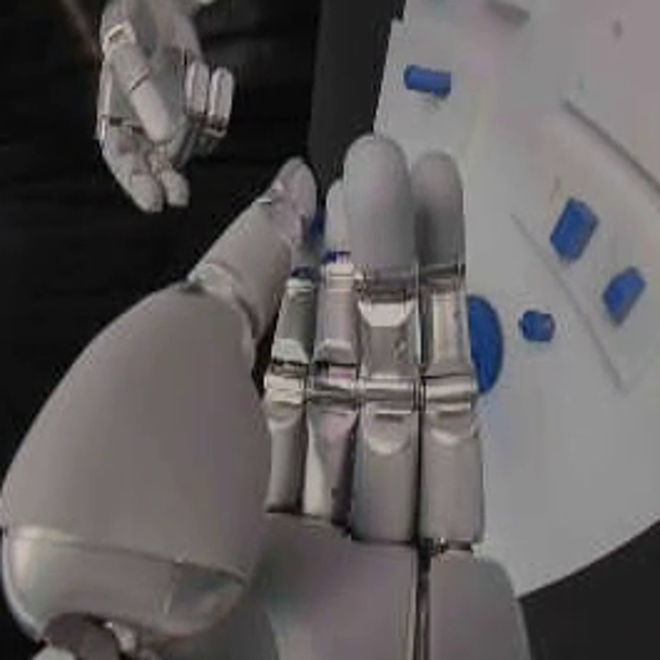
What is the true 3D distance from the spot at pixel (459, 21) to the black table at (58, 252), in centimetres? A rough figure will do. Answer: approx 127cm
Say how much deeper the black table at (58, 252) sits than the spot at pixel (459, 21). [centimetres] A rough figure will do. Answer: 67cm behind.
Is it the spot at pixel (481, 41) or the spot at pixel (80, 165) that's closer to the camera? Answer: The spot at pixel (481, 41) is nearer.
